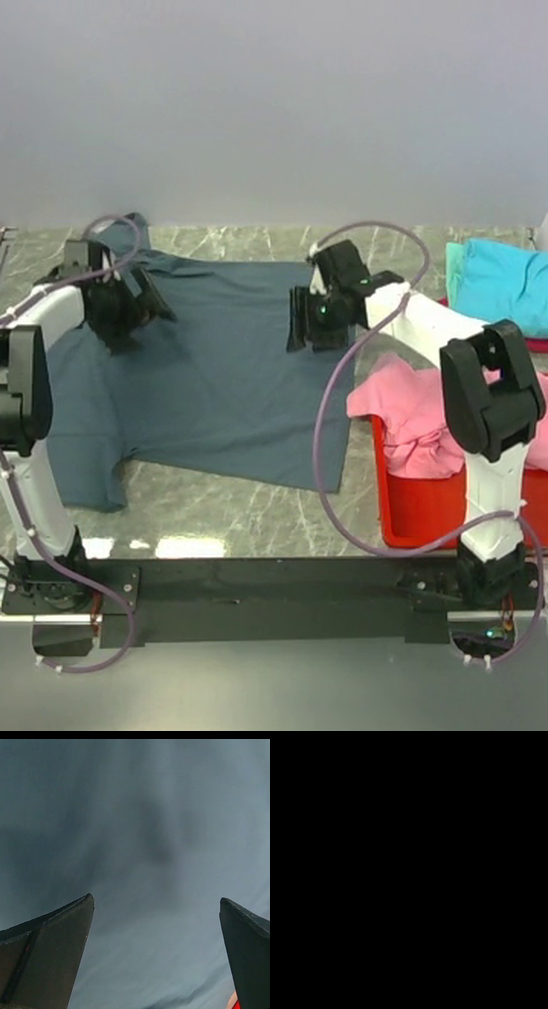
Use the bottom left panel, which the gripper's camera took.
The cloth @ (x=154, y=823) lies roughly 0.06 m from the fingertips.
